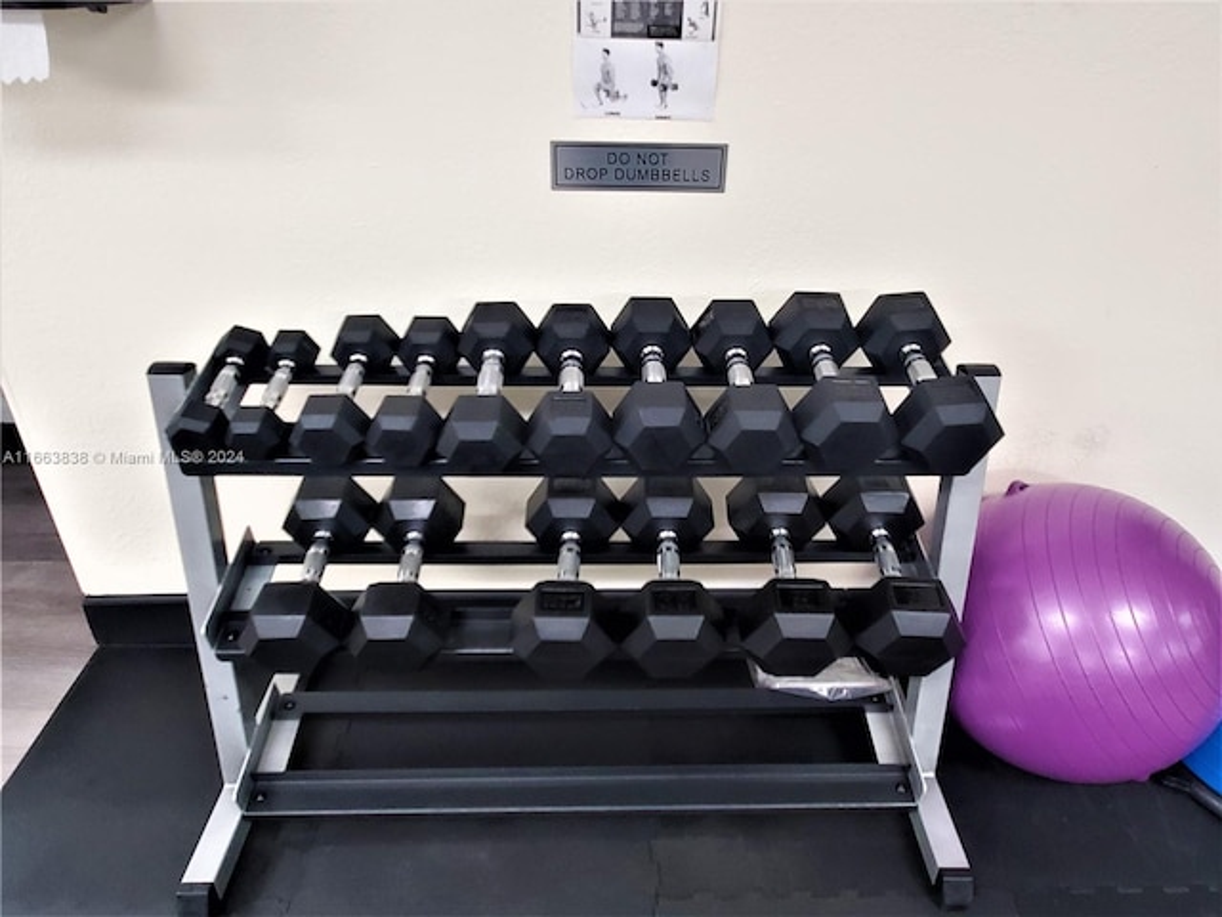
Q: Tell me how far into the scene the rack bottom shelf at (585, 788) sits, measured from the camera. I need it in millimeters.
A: 2060 mm
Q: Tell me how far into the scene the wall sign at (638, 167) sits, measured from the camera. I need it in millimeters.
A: 1988 mm
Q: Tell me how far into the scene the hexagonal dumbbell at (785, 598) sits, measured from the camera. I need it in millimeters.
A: 1800 mm
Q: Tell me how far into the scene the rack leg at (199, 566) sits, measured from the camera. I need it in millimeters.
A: 1875 mm
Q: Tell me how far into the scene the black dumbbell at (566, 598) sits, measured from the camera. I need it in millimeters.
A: 1796 mm
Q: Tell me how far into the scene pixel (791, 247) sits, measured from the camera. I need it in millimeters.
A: 2059 mm
